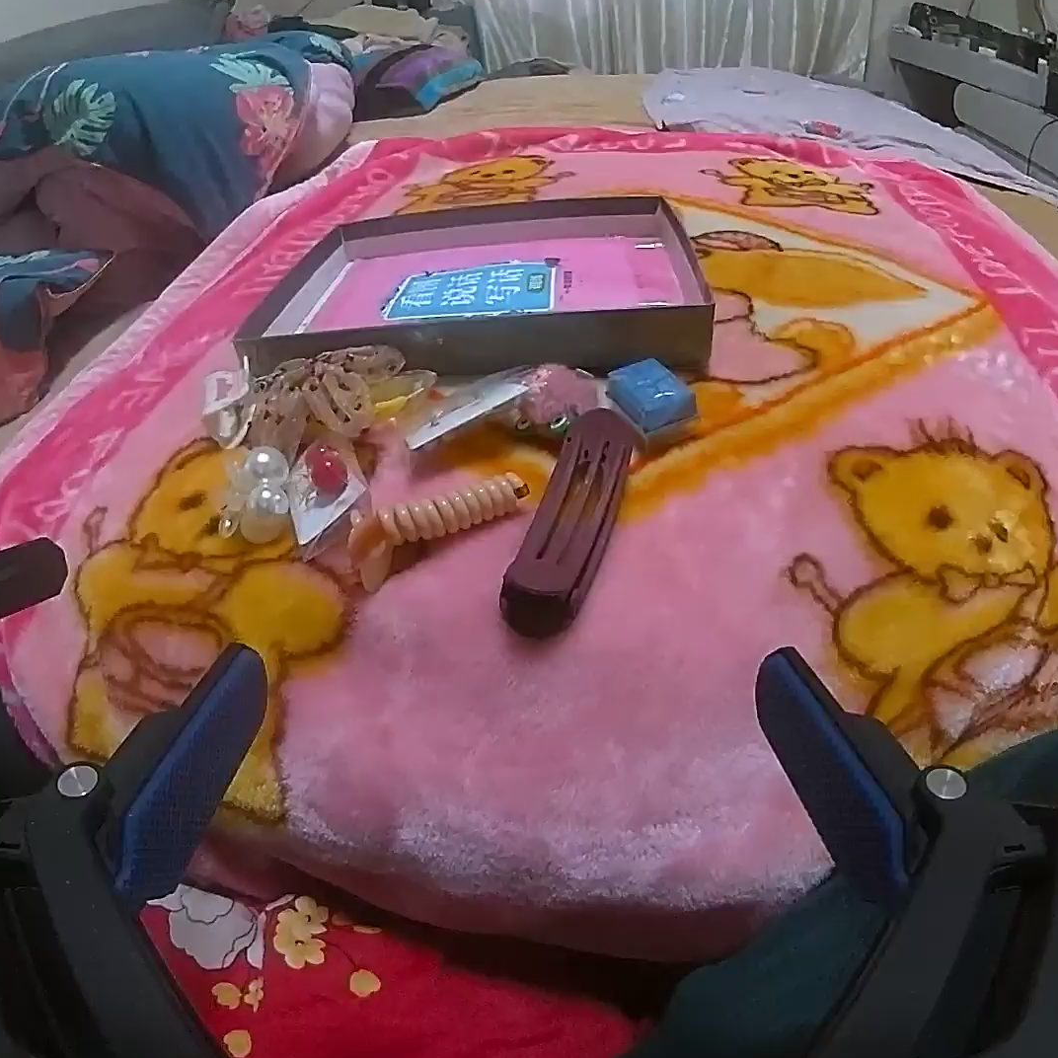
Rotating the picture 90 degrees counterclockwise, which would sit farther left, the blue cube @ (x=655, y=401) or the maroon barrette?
The blue cube
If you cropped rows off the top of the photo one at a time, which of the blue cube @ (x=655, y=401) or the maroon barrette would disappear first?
The blue cube
